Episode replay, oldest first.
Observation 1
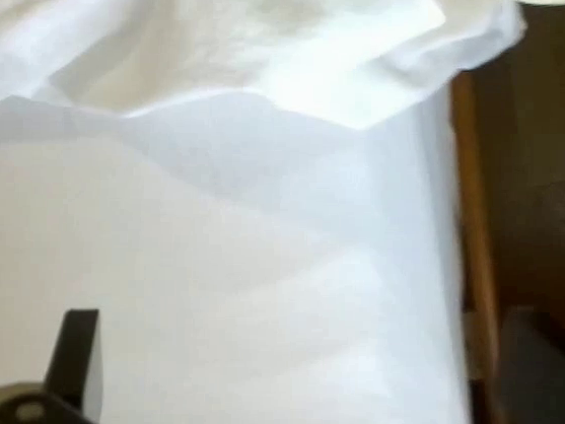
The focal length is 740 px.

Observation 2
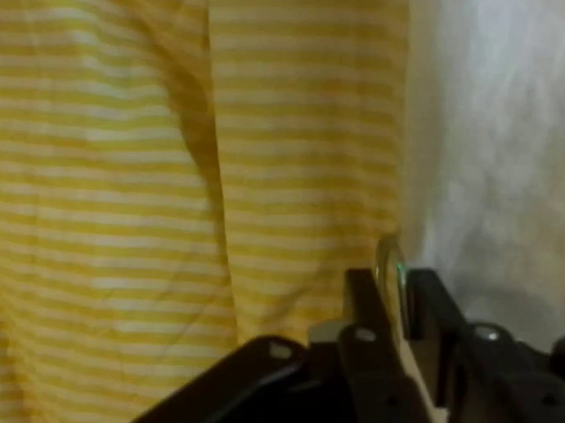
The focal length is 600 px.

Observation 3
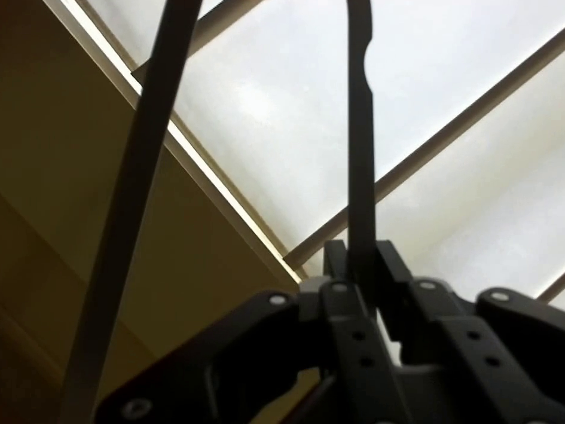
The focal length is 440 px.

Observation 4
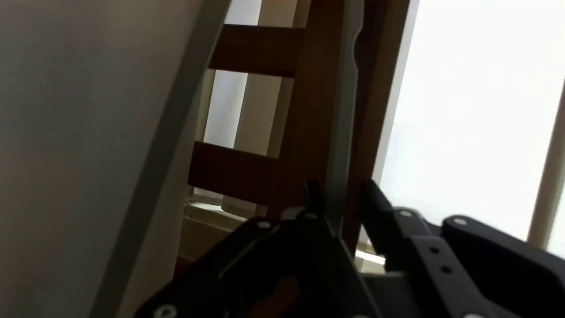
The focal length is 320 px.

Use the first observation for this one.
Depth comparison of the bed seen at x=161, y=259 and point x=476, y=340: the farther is point x=476, y=340.
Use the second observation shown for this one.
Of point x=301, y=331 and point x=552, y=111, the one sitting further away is point x=301, y=331.
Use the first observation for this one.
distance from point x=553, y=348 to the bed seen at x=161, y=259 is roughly 368 millimetres
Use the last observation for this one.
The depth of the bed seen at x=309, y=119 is 230 millimetres.
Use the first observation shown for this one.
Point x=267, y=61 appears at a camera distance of 377 millimetres.
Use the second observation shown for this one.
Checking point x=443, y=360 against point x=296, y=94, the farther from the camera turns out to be point x=296, y=94.
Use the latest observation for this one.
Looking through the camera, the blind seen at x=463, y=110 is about 262 millimetres away.
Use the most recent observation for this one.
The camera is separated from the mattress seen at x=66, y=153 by 126 millimetres.
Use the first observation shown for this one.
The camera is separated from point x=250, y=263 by 478 millimetres.
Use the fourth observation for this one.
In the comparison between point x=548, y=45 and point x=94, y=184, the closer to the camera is point x=94, y=184.
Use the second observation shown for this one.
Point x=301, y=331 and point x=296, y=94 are 80 millimetres apart.
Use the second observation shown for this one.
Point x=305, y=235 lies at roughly 198 millimetres from the camera.
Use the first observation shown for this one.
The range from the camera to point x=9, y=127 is 500 millimetres.
